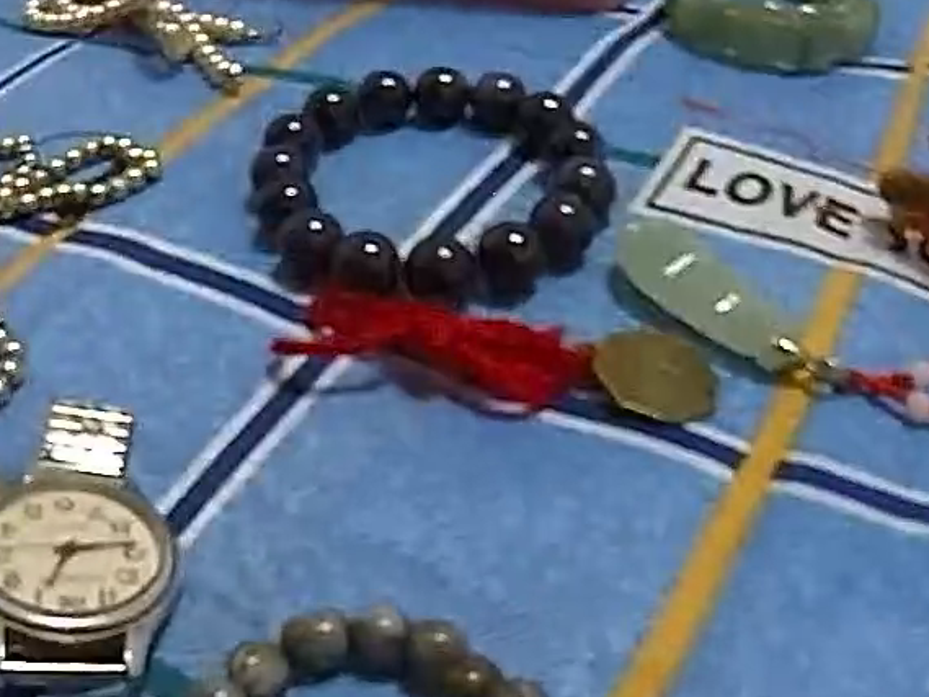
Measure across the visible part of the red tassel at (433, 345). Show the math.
Actual size ≈ 5.3 cm
Opposite edges: (308, 319), (586, 378)
Size in the image = √((586 − 308)² + (378 − 319)²) = 284 px
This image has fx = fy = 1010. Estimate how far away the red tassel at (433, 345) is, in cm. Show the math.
Depth = focal length × actual size / size in the image = 1010 × 5.3 / 284 = 18.8 cm
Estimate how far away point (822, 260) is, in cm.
19.4
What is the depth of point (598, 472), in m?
0.160
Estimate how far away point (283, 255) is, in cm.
19.3
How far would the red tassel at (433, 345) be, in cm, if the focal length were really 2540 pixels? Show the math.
Depth = focal length × actual size / size in the image = 2540 × 5.3 / 284 = 47.4 cm
